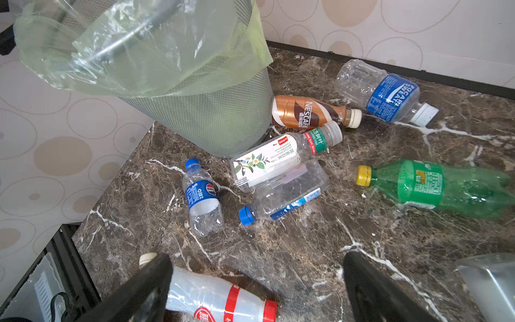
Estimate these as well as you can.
Looking at the image, are the gripper's fingertips to the left or to the right of the blue-capped bottle at [284, 192]? Answer in JSON.
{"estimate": "left"}
Toward the bin at [208, 119], does the blue-capped bottle at [284, 192] need to move up or down in the image? Answer in JSON.
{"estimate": "up"}
Is the gripper to the right of the white-label bottle at [267, 161]? Answer in JSON.
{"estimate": false}
